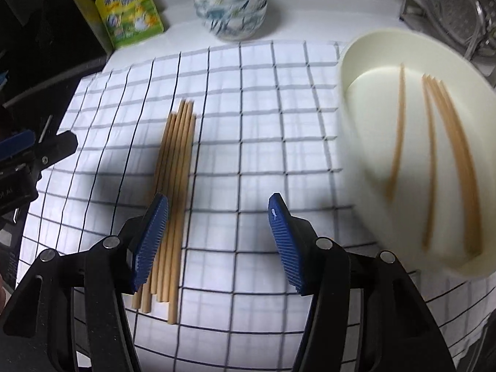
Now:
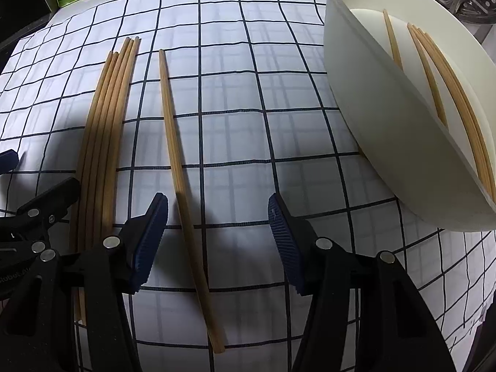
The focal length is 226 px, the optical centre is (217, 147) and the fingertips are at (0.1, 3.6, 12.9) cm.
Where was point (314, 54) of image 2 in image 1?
[333, 120]
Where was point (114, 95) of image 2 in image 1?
[175, 152]
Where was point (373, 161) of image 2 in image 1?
[365, 214]
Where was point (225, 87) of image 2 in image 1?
[259, 152]
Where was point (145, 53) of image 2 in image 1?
[198, 117]
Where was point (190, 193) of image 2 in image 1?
[229, 230]
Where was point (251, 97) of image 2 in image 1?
[277, 162]
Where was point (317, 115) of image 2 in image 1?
[325, 177]
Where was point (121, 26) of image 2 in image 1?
[176, 85]
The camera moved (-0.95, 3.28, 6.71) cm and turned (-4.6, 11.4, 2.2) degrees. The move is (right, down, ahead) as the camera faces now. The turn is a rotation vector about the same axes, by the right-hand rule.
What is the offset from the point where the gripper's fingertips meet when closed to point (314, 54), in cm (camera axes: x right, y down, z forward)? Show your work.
Same point in image 1: (333, 120)
Lens distortion: too large to triangulate
Depth by eye ≈ 18.5 cm
Right of the camera ≈ 9.1 cm
Down from the camera ≈ -8.7 cm
Offset = (right, down, depth) − fingertips = (9.1, -8.7, 18.5) − (0.1, 3.6, 12.9) = (9.0, -12.3, 5.6) cm
Between the fingers? no
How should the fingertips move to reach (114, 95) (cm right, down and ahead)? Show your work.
Same point in image 1: (175, 152)
Lens distortion: too large to triangulate
Depth by eye ≈ 17.2 cm
Right of the camera ≈ -8.7 cm
Down from the camera ≈ -4.4 cm
Offset = (right, down, depth) − fingertips = (-8.7, -4.4, 17.2) − (0.1, 3.6, 12.9) = (-8.8, -8.0, 4.3) cm
Between the fingers? no
